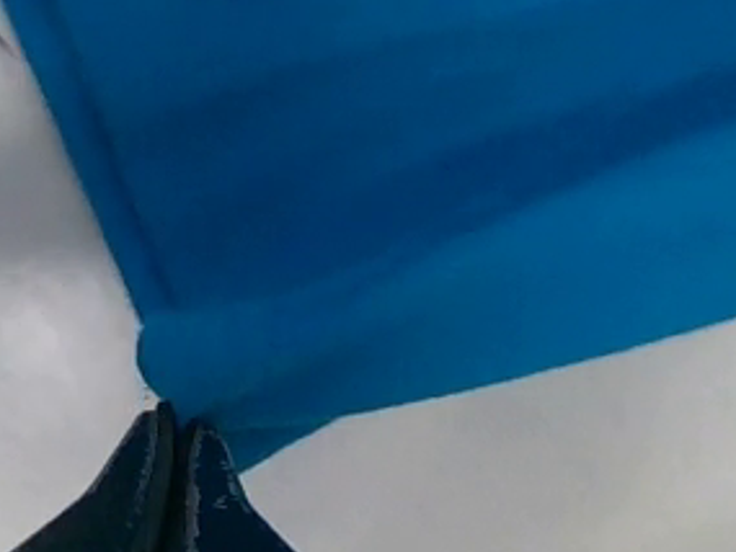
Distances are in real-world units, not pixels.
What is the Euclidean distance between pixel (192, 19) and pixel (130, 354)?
7.3 cm
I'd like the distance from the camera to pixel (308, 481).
23.7 cm
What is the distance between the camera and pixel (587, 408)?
25.4 cm
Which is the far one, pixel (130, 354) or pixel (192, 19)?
pixel (130, 354)
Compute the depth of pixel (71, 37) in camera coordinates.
18.4 cm
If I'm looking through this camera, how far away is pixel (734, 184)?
22.5 cm
